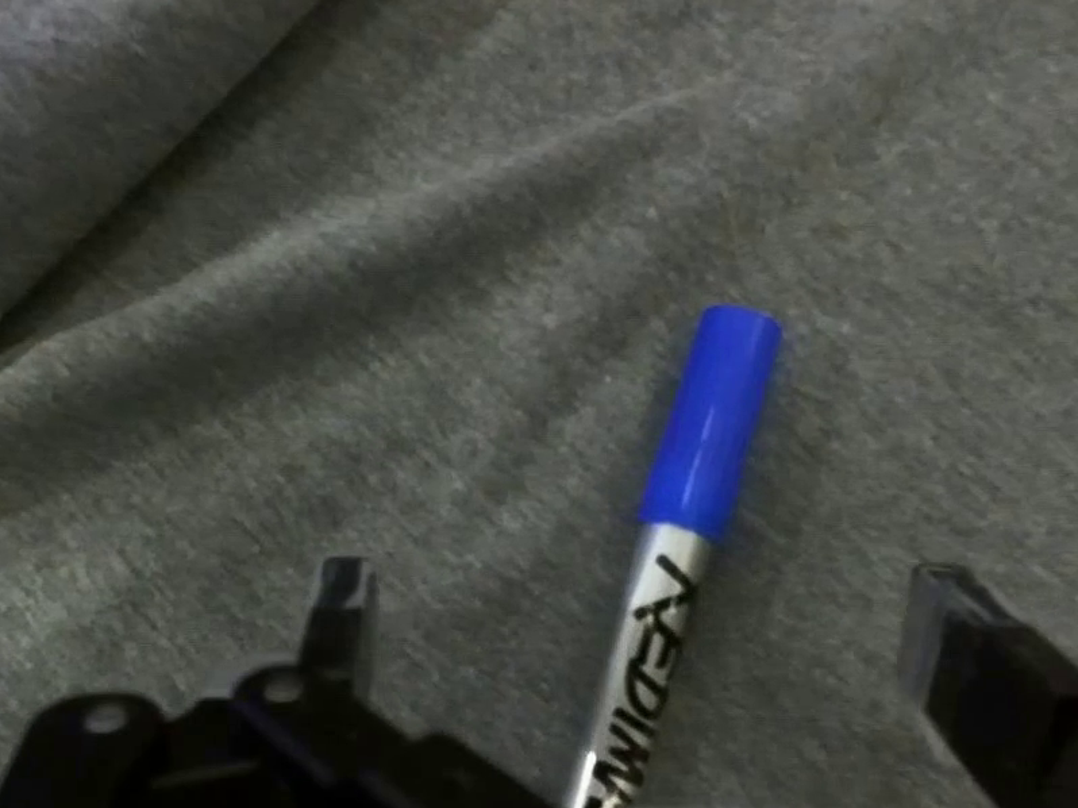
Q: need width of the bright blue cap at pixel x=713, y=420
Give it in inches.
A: Around 0.6in.
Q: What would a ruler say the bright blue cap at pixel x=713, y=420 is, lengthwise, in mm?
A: Around 44mm.
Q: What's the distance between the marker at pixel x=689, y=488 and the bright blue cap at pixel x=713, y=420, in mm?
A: Around 14mm.
